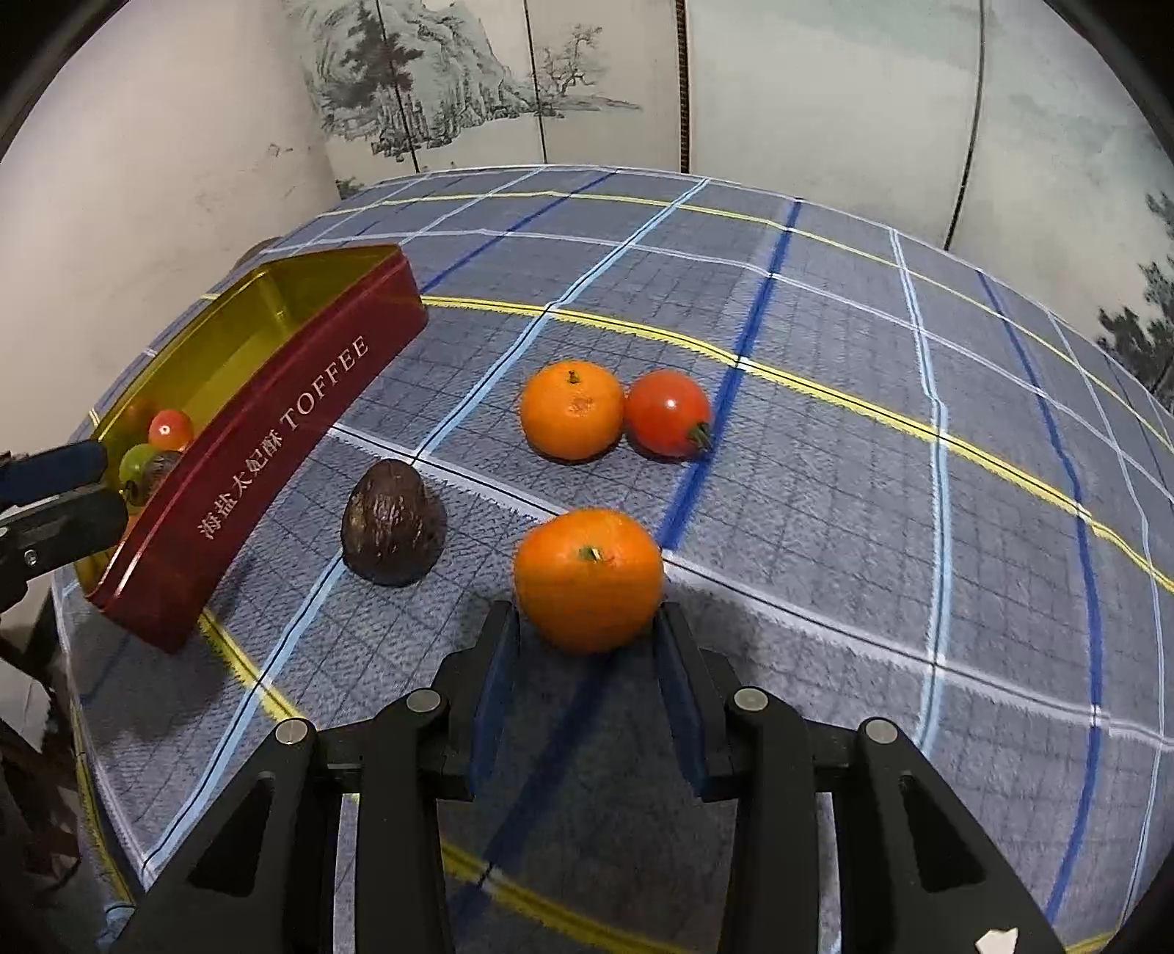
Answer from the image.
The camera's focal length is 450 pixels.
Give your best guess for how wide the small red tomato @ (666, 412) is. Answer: about 29 mm
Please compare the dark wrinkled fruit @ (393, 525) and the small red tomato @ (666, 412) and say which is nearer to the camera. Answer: the dark wrinkled fruit
